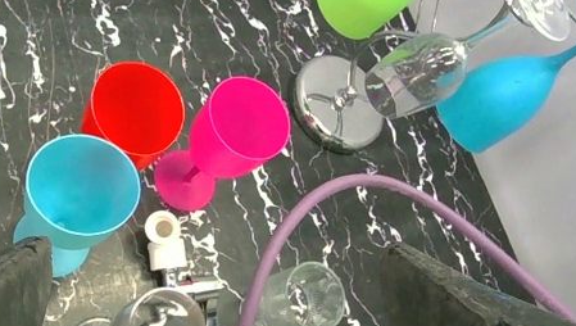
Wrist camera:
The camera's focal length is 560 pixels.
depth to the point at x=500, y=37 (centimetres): 89.1
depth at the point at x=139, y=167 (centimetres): 46.8
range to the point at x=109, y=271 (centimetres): 54.9
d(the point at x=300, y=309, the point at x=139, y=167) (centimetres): 21.4
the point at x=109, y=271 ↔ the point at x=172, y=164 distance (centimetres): 14.1
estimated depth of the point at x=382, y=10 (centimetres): 57.1
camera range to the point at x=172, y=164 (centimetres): 62.3
